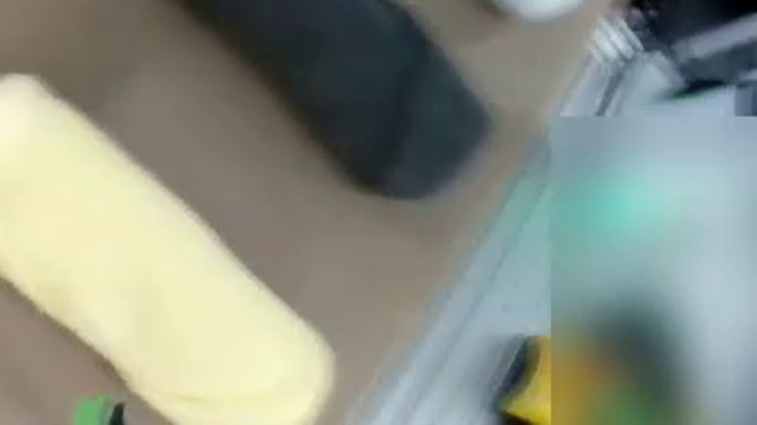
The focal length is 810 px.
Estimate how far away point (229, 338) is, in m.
0.354
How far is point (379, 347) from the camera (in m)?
0.477
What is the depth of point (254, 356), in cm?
35.8
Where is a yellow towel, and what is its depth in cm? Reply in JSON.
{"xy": [14, 175], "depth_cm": 31.9}
